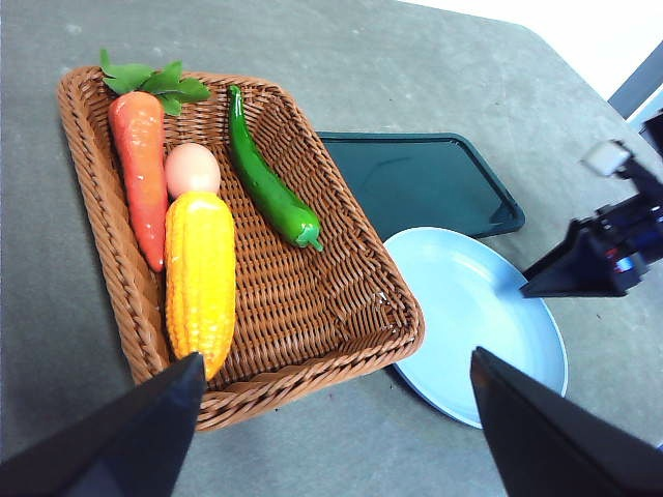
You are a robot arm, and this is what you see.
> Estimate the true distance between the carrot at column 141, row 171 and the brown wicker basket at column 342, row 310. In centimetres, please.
18.4
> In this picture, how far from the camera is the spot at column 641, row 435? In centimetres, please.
45.0
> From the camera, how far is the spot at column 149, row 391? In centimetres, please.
9.8
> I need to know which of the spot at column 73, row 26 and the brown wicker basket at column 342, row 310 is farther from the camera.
spot at column 73, row 26
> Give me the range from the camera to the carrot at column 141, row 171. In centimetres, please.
34.5
